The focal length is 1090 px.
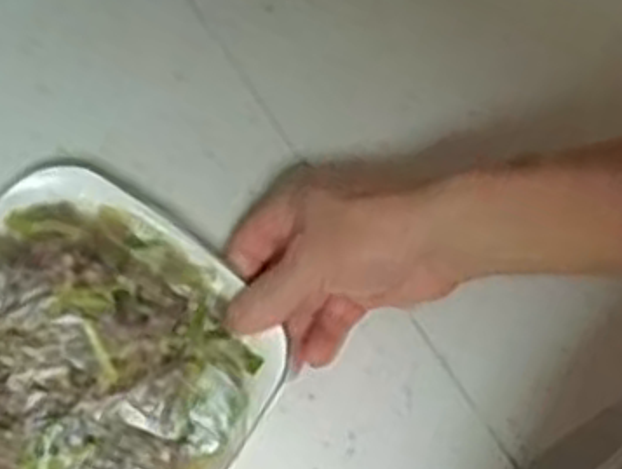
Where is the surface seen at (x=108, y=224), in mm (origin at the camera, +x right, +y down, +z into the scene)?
(-109, -6, 581)

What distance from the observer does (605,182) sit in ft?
1.574

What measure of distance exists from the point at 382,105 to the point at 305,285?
16.0 cm

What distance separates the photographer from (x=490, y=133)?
65.7 cm

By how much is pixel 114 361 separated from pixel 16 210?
0.104 m

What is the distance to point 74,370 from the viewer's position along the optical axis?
542 mm

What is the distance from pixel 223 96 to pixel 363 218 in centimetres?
16.7

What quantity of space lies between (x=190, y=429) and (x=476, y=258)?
166 millimetres

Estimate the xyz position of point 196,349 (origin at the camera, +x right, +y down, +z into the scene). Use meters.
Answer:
(-0.060, 0.060, 0.564)

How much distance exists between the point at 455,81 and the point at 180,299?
22.3cm

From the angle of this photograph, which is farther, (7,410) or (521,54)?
(521,54)

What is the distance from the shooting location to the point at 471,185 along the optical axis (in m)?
0.500

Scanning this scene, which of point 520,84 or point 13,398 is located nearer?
point 13,398

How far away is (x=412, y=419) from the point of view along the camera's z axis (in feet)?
1.966

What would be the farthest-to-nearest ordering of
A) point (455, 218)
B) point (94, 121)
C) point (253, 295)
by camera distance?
point (94, 121), point (253, 295), point (455, 218)

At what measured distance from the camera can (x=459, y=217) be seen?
50.3 centimetres

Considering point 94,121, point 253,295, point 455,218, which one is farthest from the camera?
point 94,121

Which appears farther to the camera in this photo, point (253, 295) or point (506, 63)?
point (506, 63)

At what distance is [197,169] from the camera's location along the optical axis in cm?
63.4

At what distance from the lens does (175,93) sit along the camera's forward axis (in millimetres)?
648

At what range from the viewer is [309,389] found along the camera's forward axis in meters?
0.600

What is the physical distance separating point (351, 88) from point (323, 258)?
0.539 ft

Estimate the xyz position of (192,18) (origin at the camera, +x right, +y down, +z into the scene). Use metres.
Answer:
(-0.072, -0.131, 0.658)
